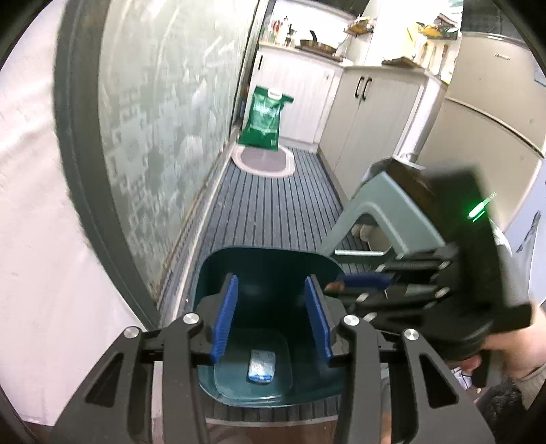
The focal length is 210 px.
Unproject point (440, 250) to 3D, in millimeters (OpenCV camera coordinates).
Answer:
(155, 22, 146)

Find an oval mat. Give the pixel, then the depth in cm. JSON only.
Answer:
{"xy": [262, 161], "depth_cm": 120.2}

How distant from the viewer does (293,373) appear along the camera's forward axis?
1.326ft

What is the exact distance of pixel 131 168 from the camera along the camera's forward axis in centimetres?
20.9

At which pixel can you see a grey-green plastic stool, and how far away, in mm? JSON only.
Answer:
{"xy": [386, 205], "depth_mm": 285}

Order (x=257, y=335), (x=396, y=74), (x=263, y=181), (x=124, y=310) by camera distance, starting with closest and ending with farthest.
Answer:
1. (x=124, y=310)
2. (x=257, y=335)
3. (x=396, y=74)
4. (x=263, y=181)

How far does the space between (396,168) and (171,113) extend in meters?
0.366

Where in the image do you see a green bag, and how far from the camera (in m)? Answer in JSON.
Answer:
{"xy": [264, 117], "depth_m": 1.237}

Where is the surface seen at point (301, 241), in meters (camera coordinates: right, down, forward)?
(0.113, 0.056, 0.780)

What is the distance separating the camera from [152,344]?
6.3 cm

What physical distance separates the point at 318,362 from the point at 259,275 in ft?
0.689

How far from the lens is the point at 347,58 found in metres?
1.273

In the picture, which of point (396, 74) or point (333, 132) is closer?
point (396, 74)

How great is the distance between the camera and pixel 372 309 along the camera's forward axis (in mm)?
124

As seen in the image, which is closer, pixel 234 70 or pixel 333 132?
pixel 234 70

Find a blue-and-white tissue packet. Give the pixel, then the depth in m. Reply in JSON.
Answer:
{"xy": [261, 370], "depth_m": 0.393}

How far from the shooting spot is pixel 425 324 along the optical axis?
0.084 m

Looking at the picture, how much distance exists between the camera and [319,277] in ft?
1.148

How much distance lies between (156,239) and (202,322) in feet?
1.039

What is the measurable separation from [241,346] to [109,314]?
1.233ft

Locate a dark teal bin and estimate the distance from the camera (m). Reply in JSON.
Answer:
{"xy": [266, 252], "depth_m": 0.324}

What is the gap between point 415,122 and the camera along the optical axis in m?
0.524
